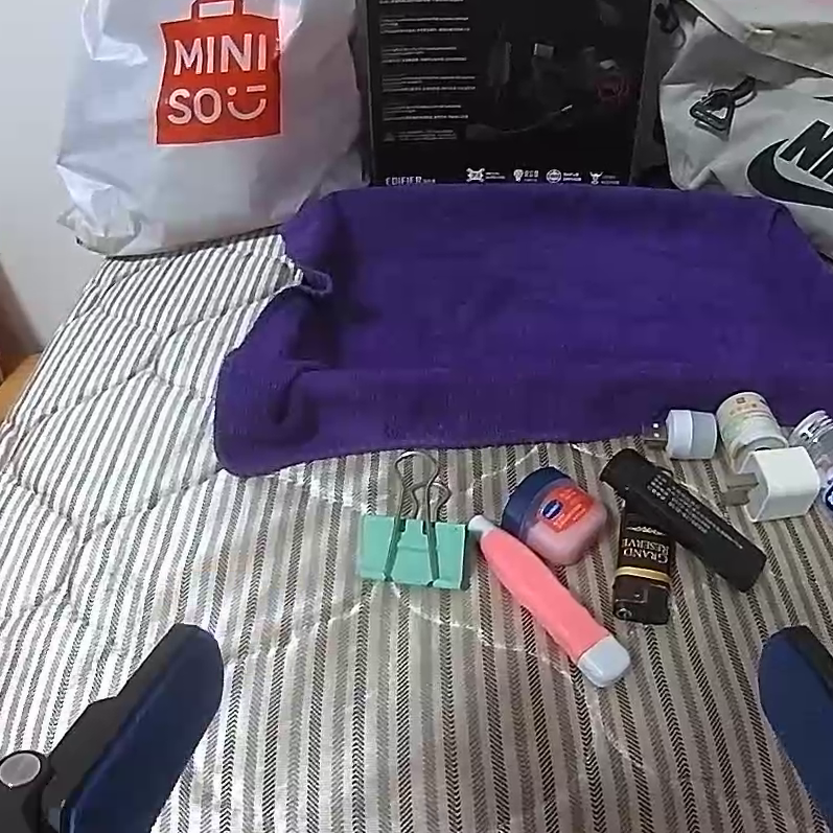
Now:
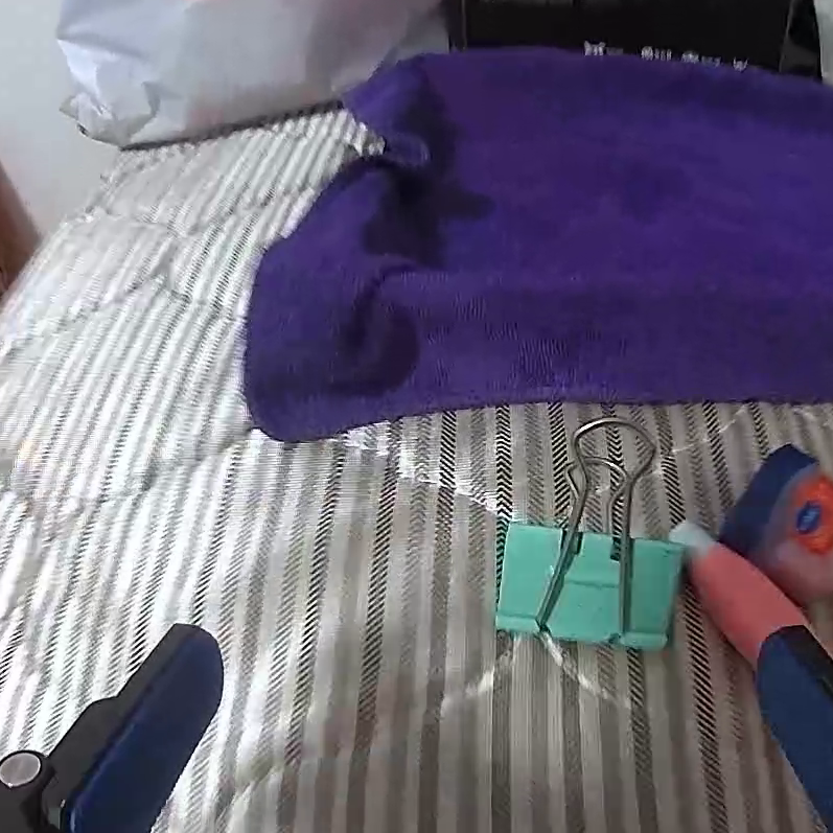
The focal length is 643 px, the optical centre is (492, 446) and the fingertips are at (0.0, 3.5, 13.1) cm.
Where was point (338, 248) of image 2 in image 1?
[271, 353]
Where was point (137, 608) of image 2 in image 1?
[148, 577]
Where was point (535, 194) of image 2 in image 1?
[413, 304]
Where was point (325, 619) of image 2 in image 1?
[264, 575]
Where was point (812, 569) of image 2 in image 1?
[555, 541]
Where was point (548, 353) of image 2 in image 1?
[401, 418]
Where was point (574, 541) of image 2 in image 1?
[401, 524]
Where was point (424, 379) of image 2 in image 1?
[326, 437]
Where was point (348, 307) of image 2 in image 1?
[277, 394]
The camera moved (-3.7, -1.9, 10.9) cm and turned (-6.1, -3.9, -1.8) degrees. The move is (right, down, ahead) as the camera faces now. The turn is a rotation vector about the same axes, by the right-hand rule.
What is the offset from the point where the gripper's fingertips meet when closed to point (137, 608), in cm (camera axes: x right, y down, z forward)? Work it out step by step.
Same point in image 1: (148, 577)
Lens distortion: large, but it has little effect on this depth
Without the rotation = (148, 577) rotated by (6.1, 3.9, 1.8) degrees = (204, 494)
Disparity in y = 494 − 608 = -114 px
Pixels from centre = 494 − 446 = 48 px
Depth = (focal length × move down − pixels from centre × move ahead) / disparity = (643 × (-1.9) − 48 × 10.9) / (-114) = (-1221.7 − 523.2) / (-114) = -1744.9 / (-114) = 15.3 cm
Right of the camera ≈ -9.7 cm
Down from the camera ≈ 4.5 cm
Offset = (right, down, depth) − fingertips = (-9.7, 4.5, 15.3) − (0.0, 3.5, 13.1) = (-9.7, 1.0, 2.2) cm
Would closing now pinch that exact spot? no
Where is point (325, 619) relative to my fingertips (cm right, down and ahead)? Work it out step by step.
Same point in image 1: (264, 575)
Lens distortion: small
Without the rotation = (264, 575) rotated by (6.1, 3.9, 1.8) degrees = (312, 497)
Disparity in y = 497 − 619 = -122 px
Pixels from centre = 497 − 446 = 51 px
Depth = (focal length × move down − pixels from centre × move ahead) / disparity = (643 × (-1.9) − 51 × 10.9) / (-122) = (-1221.7 − 555.9) / (-122) = -1777.6 / (-122) = 14.6 cm
Right of the camera ≈ -4.0 cm
Down from the camera ≈ 4.1 cm
Offset = (right, down, depth) − fingertips = (-4.0, 4.1, 14.6) − (0.0, 3.5, 13.1) = (-4.0, 0.6, 1.5) cm
Would closing now pinch that exact spot? maybe
